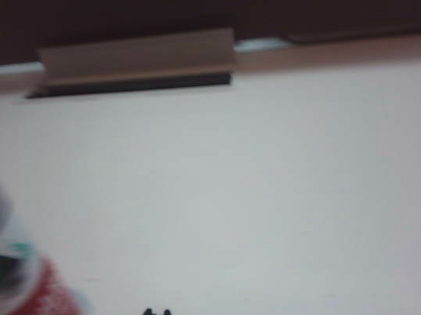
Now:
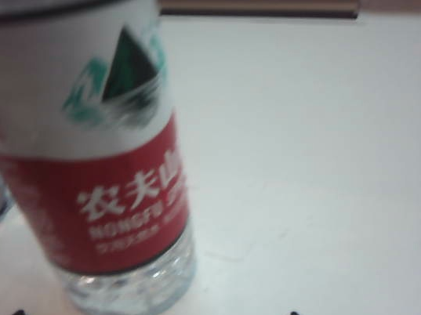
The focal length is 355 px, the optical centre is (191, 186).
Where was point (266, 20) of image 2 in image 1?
[162, 92]
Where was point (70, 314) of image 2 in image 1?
out of view
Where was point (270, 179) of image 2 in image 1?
[156, 257]
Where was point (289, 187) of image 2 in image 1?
[169, 262]
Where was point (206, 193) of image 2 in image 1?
[108, 279]
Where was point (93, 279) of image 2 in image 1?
out of view
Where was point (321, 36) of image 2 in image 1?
[203, 105]
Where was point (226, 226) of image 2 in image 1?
[122, 306]
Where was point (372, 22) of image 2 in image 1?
[244, 84]
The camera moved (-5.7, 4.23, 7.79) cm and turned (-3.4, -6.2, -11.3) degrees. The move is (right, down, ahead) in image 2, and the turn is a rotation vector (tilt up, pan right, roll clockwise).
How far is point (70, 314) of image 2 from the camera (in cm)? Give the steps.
Match in image 1: out of view, so can't triangulate
Estimated depth ≈ 16.2 cm
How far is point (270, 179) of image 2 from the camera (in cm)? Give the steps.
Match in image 1: (156, 257)
Lens distortion: small
With the camera's turn undone = (156, 257) rotated by (3.4, 6.2, 11.3) degrees = (183, 231)
Disparity in x = 183 - 270 = -87 px
Pixels from centre = 183 - 191 = -8 px
Depth = (focal length · move right - pixels from centre · move ahead) / disparity = (355 · (-5.7) - (-8) · 7.79) / (-87) = (-2023.5 - (-62.32)) / (-87) = -1961.18 / (-87) = 22.5 cm
